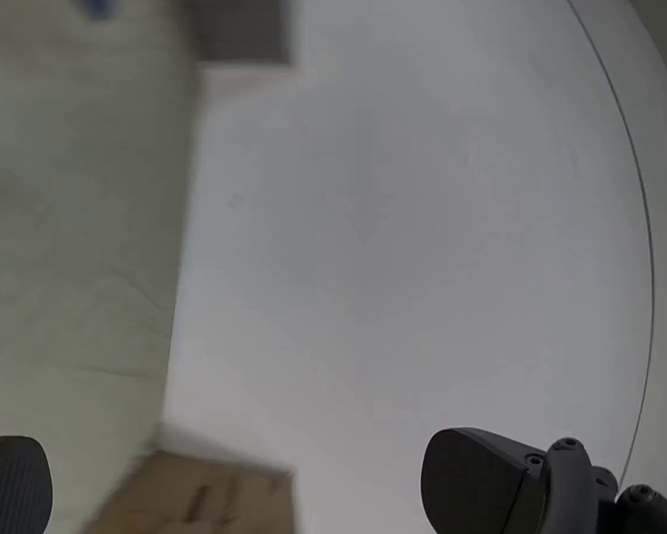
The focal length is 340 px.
Input: Determine the distance from the spot at pixel (169, 465) to the spot at pixel (22, 24). (Unit: centimeters)
Output: approx. 119.1 centimetres
Input: What depth would a depth sensor at the camera report for the spot at pixel (466, 283) (centimeters)?
Output: approx. 126.1 centimetres
Input: camera-to-spot at pixel (343, 146) minus camera-to-spot at pixel (22, 24) (centimeters)?
Output: approx. 107.9 centimetres
